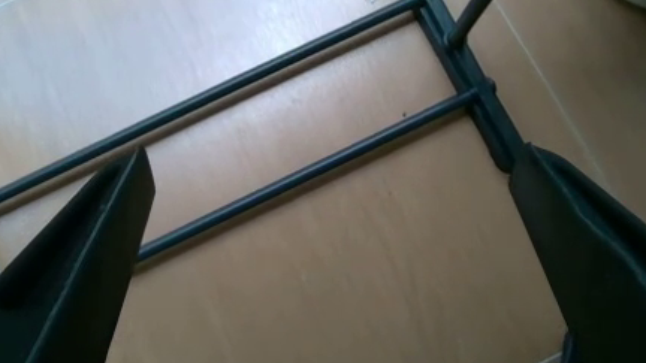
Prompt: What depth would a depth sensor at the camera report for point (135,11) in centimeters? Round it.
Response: 71

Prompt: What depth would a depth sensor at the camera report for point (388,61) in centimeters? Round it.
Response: 70

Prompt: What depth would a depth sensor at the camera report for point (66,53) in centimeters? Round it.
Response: 70

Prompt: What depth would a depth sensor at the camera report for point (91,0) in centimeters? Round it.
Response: 72

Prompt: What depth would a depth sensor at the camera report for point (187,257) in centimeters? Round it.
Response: 66

